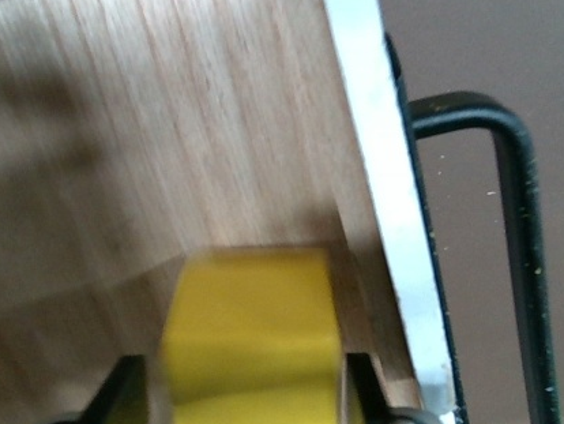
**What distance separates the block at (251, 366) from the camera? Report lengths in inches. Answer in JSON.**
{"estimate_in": 5.8}

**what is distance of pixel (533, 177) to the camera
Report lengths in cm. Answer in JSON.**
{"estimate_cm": 13.6}

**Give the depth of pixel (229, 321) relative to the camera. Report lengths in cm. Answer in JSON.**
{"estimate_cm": 15.4}

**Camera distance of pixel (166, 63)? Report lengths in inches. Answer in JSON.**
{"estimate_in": 5.9}

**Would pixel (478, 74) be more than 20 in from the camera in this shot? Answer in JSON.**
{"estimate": false}

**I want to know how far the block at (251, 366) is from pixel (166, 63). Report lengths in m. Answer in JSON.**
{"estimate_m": 0.089}

